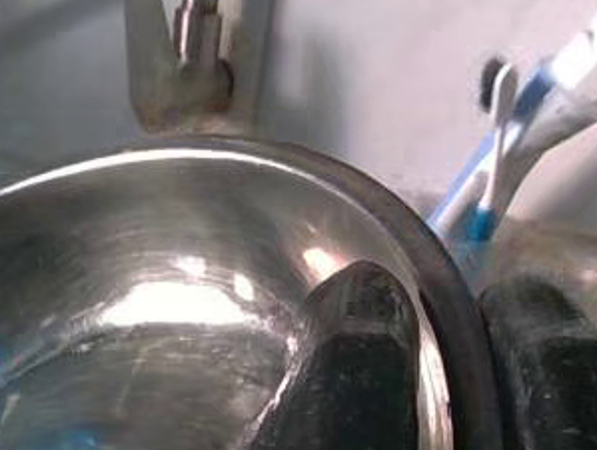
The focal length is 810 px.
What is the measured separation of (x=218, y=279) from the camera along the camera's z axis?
167 millimetres

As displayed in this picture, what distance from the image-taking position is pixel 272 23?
1.367ft

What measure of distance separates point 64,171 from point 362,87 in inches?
10.35

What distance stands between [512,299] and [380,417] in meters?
0.032

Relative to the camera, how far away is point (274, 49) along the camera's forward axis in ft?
1.378

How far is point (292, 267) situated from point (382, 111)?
27.3 centimetres

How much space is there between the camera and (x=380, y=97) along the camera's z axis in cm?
41.2

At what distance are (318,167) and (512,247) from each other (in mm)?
221

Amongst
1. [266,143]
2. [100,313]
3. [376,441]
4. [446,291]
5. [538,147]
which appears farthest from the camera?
[538,147]

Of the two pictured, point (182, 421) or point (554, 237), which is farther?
point (554, 237)

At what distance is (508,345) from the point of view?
8.3 centimetres

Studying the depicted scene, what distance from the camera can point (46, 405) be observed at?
173mm

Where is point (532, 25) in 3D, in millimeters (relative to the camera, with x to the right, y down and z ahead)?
(113, -96, 384)

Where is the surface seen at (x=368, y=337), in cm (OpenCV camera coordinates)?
(0.7, 1.1, 7.7)

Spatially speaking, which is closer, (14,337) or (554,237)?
(14,337)

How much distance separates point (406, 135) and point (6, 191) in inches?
10.66

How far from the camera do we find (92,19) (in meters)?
0.440

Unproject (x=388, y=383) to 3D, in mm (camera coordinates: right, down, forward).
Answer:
(8, 14, 70)

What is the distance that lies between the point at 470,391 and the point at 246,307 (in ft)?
0.283

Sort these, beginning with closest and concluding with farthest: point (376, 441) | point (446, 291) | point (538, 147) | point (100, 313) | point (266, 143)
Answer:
point (376, 441)
point (446, 291)
point (266, 143)
point (100, 313)
point (538, 147)

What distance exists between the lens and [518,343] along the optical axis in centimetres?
8.1

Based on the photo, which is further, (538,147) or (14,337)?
(538,147)

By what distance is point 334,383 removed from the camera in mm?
71
